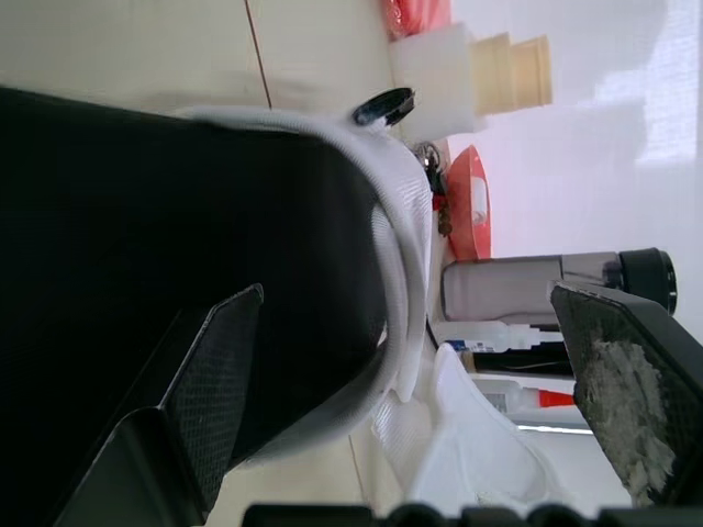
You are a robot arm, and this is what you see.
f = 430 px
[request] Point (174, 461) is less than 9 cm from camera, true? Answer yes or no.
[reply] Yes.
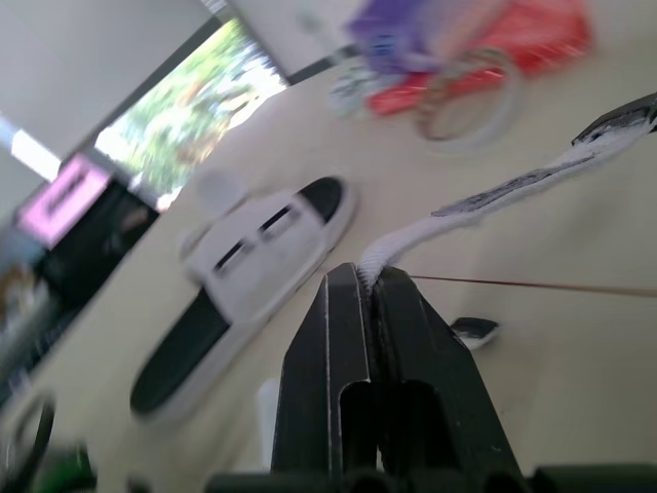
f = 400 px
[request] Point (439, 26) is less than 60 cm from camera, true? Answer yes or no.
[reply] Yes.
